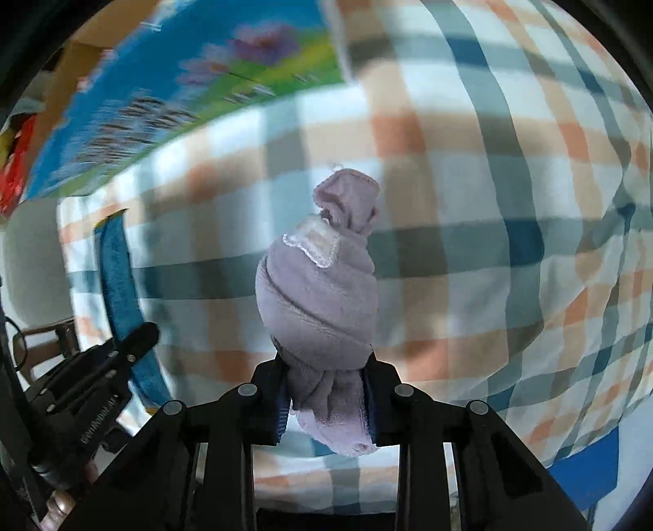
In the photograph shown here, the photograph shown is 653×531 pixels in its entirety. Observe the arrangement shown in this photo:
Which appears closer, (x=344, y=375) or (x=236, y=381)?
(x=344, y=375)

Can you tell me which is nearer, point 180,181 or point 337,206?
point 337,206

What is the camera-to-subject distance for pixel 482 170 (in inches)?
4.64

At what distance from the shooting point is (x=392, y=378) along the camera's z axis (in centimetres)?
8.7

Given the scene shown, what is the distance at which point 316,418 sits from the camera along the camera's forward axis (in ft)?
0.285

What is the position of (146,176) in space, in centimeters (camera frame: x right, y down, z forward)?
(-15.7, -8.8, 16.9)

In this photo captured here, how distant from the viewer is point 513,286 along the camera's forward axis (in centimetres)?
12.6

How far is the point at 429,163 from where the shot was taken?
12.5cm

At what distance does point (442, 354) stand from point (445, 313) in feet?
0.088

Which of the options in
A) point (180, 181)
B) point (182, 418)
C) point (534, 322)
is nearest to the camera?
point (182, 418)

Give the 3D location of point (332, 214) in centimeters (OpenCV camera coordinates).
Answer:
(0.3, -2.4, 9.6)

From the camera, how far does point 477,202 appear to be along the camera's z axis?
0.123 meters

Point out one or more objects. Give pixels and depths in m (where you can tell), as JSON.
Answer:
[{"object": "rolled lilac sock", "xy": [318, 286], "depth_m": 0.090}, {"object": "blue packet", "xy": [118, 286]}]

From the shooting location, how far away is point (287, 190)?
0.146 meters

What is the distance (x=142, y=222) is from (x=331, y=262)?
0.185 m

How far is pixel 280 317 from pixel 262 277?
1.8 centimetres

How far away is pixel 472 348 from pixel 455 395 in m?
0.037

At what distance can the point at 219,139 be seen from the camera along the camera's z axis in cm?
15.0
